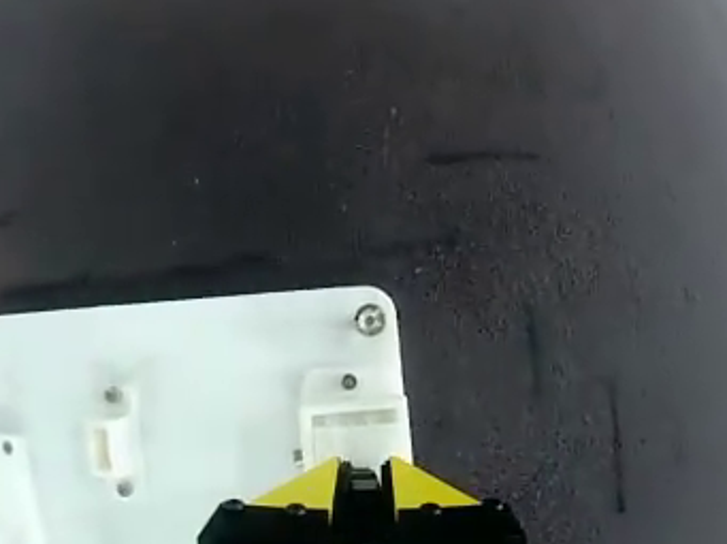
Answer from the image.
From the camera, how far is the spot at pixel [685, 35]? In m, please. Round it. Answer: Approximately 0.19m
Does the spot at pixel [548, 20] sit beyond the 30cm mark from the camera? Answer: No
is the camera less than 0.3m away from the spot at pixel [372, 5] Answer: Yes
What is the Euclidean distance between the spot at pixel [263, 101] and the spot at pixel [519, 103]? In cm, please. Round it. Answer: Approximately 10cm
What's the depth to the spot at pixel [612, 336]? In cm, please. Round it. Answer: Approximately 15cm
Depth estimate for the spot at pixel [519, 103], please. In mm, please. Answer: Approximately 168mm
